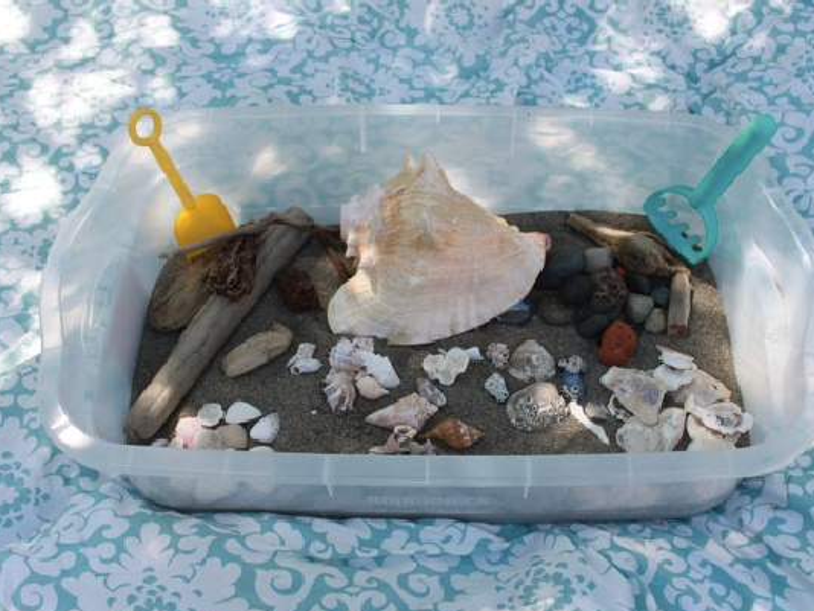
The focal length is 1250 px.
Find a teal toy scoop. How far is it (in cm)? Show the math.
Pixel: (708, 194)
Edge pixels: (668, 243), (769, 116)
Span in pixels = sqrt((769 - 668)^2 + (243 - 116)^2) = 162 px
Real span ≈ 17.5 cm
Distance from the camera = focal length * real span / span in pixels = 1250 * 17.5 / 162 = 135.0 cm
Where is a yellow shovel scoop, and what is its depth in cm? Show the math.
Pixel: (194, 209)
Edge pixels: (134, 111), (211, 236)
Span in pixels = sqrt((211 - 134)^2 + (236 - 111)^2) = 147 px
Real span ≈ 15.9 cm
Distance from the camera = focal length * real span / span in pixels = 1250 * 15.9 / 147 = 135.2 cm
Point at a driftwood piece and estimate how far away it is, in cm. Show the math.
Pixel: (212, 331)
Edge pixels: (130, 438), (307, 215)
Span in pixels = sqrt((307 - 130)^2 + (438 - 215)^2) = 285 px
Real span ≈ 29.6 cm
Distance from the camera = focal length * real span / span in pixels = 1250 * 29.6 / 285 = 129.8 cm
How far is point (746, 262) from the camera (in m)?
1.34
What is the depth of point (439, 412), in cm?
128.4
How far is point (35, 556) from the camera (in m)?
1.16
